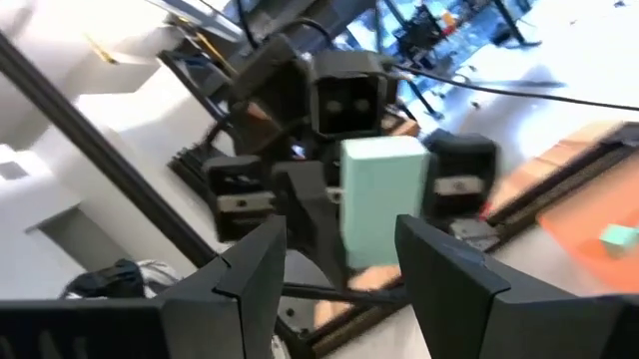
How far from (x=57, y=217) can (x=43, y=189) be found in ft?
1.199

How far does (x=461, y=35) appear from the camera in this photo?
4.124m

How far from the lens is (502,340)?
2.25 inches

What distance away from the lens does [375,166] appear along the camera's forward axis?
0.136 m

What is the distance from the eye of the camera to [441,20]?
153.36 inches

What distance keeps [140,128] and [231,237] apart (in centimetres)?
419.9

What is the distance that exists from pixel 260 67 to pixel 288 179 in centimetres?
10.6

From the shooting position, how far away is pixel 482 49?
4.235 m

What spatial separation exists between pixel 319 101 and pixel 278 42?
0.073 meters

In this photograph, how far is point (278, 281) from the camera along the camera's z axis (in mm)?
91

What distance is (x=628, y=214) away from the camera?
453 millimetres

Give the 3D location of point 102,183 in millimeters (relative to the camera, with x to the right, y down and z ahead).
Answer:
(-2578, 61, 3877)

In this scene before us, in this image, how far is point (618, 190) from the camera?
490mm

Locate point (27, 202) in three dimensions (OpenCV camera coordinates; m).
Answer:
(-3.218, 0.268, 3.575)

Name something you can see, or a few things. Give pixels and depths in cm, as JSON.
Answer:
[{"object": "teal block", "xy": [621, 236], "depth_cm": 38.9}, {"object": "orange tray", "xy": [589, 213], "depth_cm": 48.4}]

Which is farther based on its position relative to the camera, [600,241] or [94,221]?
[94,221]

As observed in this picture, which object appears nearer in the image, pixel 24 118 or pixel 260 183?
pixel 260 183
